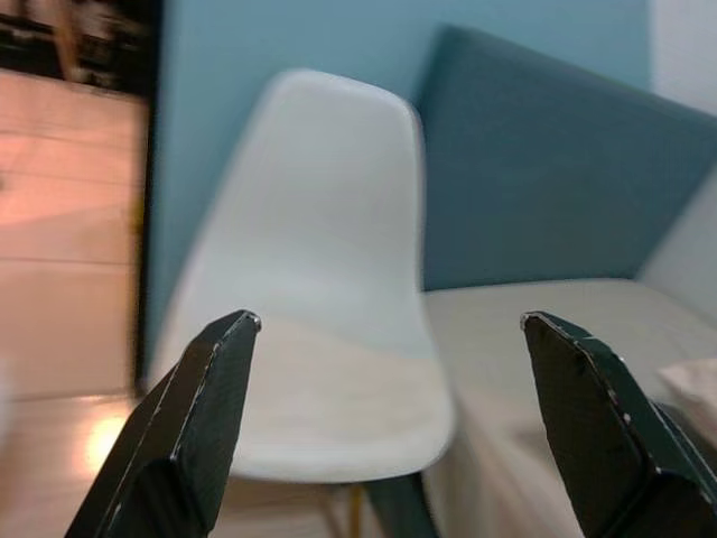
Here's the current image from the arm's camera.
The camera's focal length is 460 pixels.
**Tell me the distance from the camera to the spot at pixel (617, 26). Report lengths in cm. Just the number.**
92.3

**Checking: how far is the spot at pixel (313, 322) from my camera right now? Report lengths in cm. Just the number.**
78.0

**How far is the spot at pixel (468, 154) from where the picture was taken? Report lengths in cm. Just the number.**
86.4

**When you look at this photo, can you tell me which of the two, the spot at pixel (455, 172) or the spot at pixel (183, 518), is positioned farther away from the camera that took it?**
spot at pixel (455, 172)

